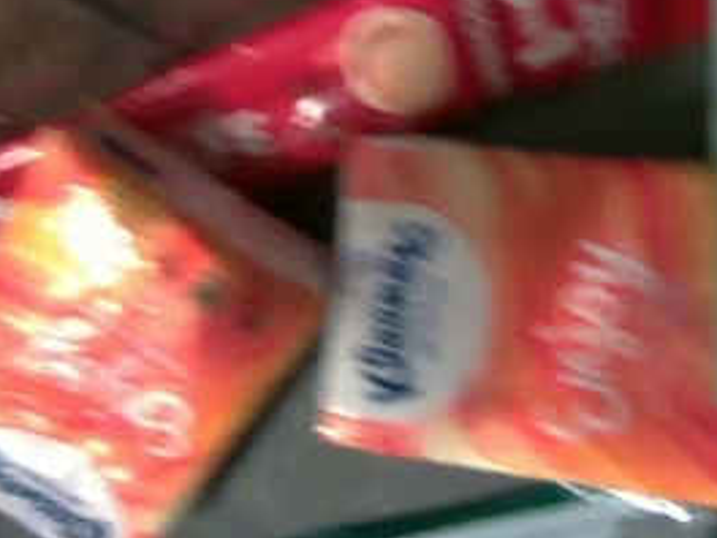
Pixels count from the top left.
Estimate how far from the lens point (283, 286) is. Use inches. Round it. Number only. 6
Report the depth value at point (669, 169). Use inches. Round it. Number only. 6
Quick one: depth of point (66, 96)? Use inches. Round it. Number only. 6
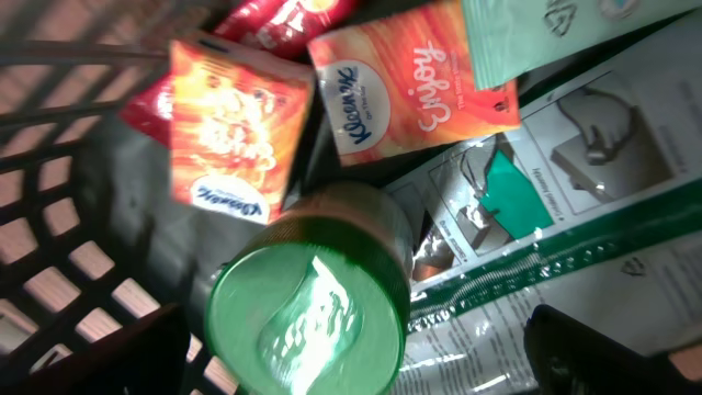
Estimate how far from the lens point (527, 226) is. Use inches. Round it. Number only. 6
Report the depth value at point (557, 203). Use inches. Round it. Number only. 6
Quick one: depth of point (155, 87)? Use inches. Round it. Number only. 6
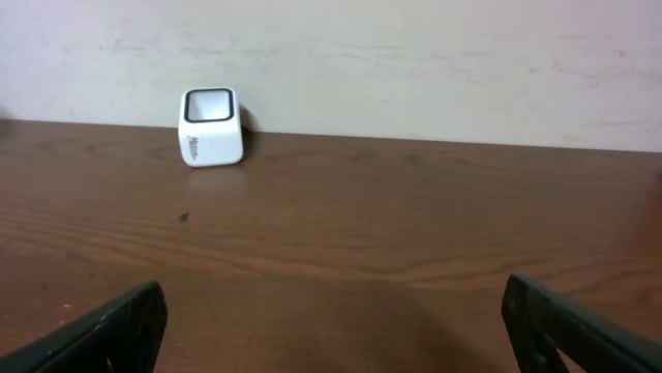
Estimate how far from the lens point (224, 142) is. Use inches. Round it. Number only. 19
Report the depth value at point (475, 309). Use inches. Round it. Number only. 11
Quick one: depth of point (44, 226)? Use inches. Round it. Number only. 15
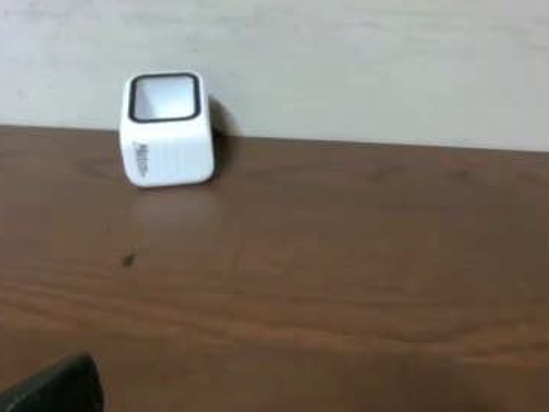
Estimate how far from the lens point (88, 331) is. Use inches. Round it. Number only. 14
Report the depth value at point (414, 388). Use inches. Round it. Number only. 11
Quick one: depth of point (266, 177)? Use inches. Round it. Number only. 21
